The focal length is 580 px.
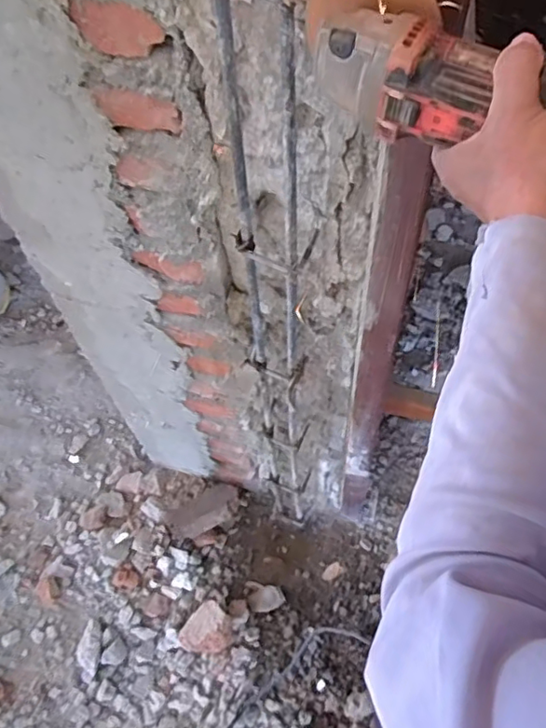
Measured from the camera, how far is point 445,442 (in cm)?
30.3

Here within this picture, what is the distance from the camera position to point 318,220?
58.9 centimetres

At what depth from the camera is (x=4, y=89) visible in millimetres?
549

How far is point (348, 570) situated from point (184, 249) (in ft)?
2.803

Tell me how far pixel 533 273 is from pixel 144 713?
1137 mm

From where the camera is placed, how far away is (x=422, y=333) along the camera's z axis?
1.517 meters

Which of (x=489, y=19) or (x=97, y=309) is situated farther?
(x=489, y=19)

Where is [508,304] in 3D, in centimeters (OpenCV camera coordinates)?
(12.4, -3.1, 29.8)

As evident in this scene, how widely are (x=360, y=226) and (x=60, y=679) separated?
106.5 cm

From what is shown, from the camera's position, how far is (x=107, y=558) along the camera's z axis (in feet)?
4.123

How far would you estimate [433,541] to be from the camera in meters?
0.280

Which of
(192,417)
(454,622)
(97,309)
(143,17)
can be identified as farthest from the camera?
(192,417)

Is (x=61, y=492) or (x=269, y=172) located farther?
(x=61, y=492)

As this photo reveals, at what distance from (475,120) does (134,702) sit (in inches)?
46.12

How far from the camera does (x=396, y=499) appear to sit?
1339 mm

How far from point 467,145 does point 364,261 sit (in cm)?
27.5

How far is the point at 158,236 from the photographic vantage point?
673 millimetres

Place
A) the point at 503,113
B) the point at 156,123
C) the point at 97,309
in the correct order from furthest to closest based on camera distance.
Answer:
the point at 97,309, the point at 156,123, the point at 503,113

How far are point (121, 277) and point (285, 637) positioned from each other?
0.787 meters

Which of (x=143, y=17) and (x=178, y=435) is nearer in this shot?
(x=143, y=17)

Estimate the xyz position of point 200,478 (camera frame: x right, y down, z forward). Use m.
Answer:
(-0.161, 0.257, 1.338)

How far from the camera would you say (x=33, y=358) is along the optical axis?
1554 millimetres

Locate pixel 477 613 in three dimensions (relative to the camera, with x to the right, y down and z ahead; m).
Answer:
(0.078, 0.095, 0.221)
